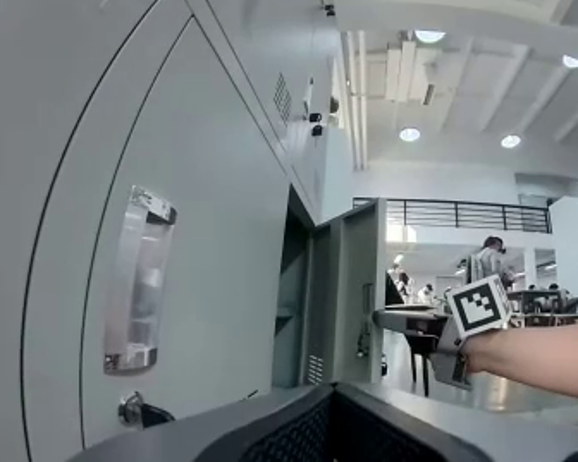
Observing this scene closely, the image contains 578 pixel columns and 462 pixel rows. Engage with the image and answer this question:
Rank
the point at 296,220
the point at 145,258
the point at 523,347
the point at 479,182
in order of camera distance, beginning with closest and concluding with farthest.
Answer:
the point at 145,258 → the point at 523,347 → the point at 296,220 → the point at 479,182

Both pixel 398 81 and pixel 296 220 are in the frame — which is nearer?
pixel 296 220

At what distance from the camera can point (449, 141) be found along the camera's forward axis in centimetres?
605.6

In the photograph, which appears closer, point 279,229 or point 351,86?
point 279,229

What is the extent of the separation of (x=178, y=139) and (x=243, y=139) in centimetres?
10.6

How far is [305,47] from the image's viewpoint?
0.50 metres

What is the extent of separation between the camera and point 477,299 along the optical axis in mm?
272

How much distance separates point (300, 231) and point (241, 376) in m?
0.45

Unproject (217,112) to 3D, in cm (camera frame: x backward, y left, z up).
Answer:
(-22.9, 6.6, 10.8)

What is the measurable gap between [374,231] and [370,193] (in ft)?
22.98

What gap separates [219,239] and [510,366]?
0.39 meters

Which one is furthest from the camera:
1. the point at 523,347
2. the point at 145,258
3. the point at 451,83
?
the point at 451,83

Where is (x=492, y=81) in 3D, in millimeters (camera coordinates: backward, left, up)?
(-4214, -4179, 3366)

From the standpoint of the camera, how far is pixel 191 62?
187mm

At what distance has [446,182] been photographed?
639.5cm

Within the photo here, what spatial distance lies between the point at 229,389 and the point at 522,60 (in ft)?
21.89

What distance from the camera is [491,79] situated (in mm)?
4200

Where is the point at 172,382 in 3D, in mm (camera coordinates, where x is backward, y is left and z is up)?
(-168, 89, -109)

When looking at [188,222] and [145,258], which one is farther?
[188,222]

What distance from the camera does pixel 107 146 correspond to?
0.422 ft

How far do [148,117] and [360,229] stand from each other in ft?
1.32

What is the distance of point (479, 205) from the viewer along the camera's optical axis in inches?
236.77

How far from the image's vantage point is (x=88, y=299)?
117 millimetres
